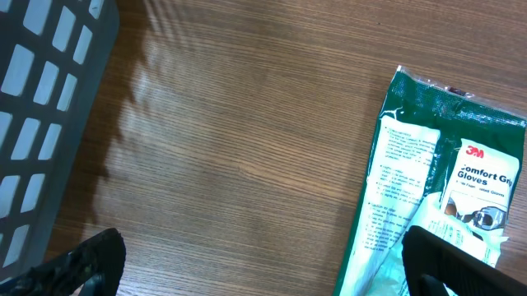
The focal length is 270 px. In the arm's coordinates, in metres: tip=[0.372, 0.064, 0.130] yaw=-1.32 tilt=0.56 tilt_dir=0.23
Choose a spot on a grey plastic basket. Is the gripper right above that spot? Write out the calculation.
Grey plastic basket: at (58, 32)
Where the gripper would land: (260, 203)
Offset right in the image ~ -0.127 m
Offset up in the image ~ 0.112 m
Image right, in the arm's axes = (cos(yaw), sin(yaw)) = (cos(-1.32), sin(-1.32)) = (0.248, -0.969)
Image up, in the arm's axes = (-sin(yaw), cos(yaw)) = (0.969, 0.248)
Move = offset right * image right + offset up * image up = -0.127 * (0.248, -0.969) + 0.112 * (0.969, 0.248) = (0.077, 0.151) m
Target = tip + move = (0.372, 0.064) + (0.077, 0.151) = (0.449, 0.215) m
Distance to move = sqrt(0.077**2 + 0.151**2) = 0.169 m
Lined up (within 0.02 m)? 0.169 >= 0.02, so no
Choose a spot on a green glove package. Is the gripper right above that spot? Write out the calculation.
Green glove package: at (447, 153)
Where the gripper would land: (260, 203)
Offset right in the image ~ 0.162 m
Offset up in the image ~ 0.045 m
Image right, in the arm's axes = (cos(yaw), sin(yaw)) = (cos(-1.32), sin(-1.32)) = (0.248, -0.969)
Image up, in the arm's axes = (-sin(yaw), cos(yaw)) = (0.969, 0.248)
Move = offset right * image right + offset up * image up = 0.162 * (0.248, -0.969) + 0.045 * (0.969, 0.248) = (0.084, -0.146) m
Target = tip + move = (0.372, 0.064) + (0.084, -0.146) = (0.456, -0.082) m
Distance to move = sqrt(0.084**2 + (-0.146)**2) = 0.168 m
Lined up (within 0.02 m)? 0.168 >= 0.02, so no
